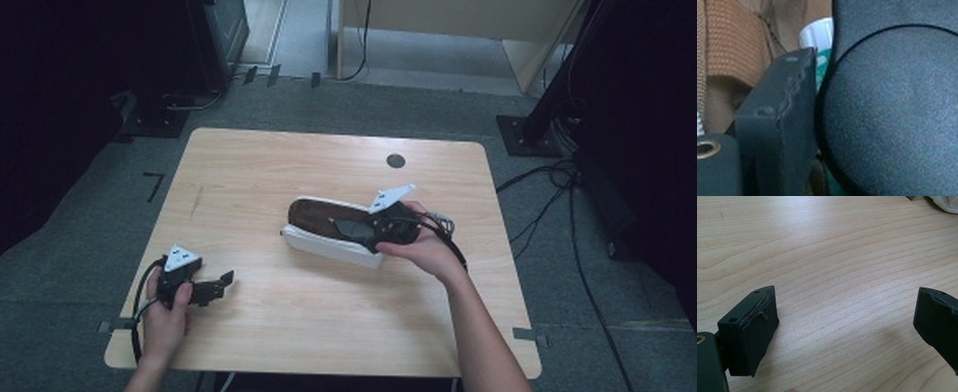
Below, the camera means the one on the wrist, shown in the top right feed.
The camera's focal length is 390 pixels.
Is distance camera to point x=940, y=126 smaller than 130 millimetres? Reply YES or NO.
YES
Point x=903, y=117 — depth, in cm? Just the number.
8.1
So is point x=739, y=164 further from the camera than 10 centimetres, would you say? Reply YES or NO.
NO
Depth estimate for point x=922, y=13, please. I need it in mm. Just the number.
94
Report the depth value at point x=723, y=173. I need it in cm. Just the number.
6.4
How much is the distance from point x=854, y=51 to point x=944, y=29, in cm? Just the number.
2.2
